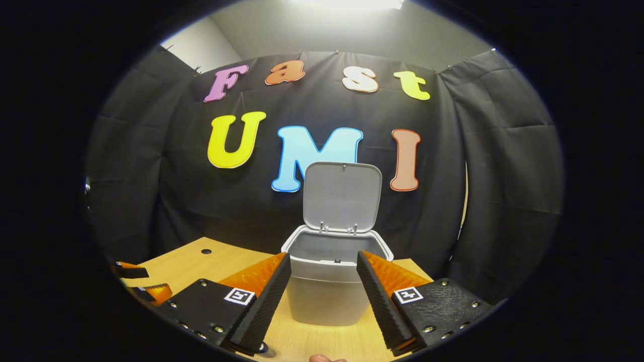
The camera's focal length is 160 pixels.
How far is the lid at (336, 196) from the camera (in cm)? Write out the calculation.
True span ~ 19.2 cm
Edge pixels: (303, 194), (379, 199)
Span in the image = sqrt((379 - 303)**2 + (199 - 194)**2) = 76 px
Depth = focal length * true span / span in the image = 160 * 19.2 / 76 = 40.4 cm
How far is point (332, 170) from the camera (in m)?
0.381
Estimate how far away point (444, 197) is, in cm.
61.5
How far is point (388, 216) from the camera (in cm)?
65.3
